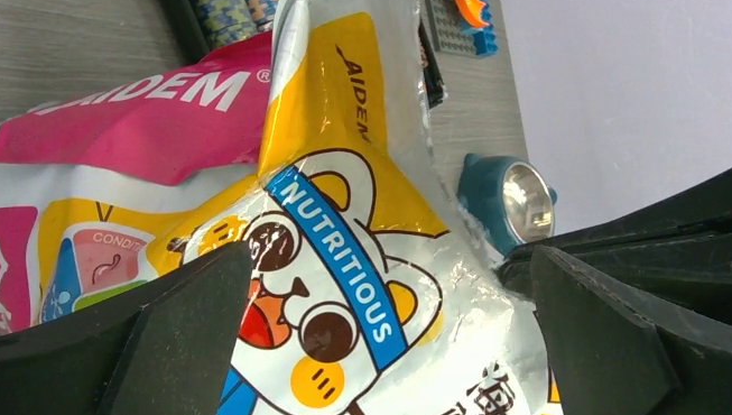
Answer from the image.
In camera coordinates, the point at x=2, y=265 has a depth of 9.0 in.
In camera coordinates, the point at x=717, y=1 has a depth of 25.0 in.
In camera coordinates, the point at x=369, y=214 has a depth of 7.8 in.
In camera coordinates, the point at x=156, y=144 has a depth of 8.8 in.
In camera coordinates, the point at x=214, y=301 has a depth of 4.8 in.
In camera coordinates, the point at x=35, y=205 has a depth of 8.7 in.
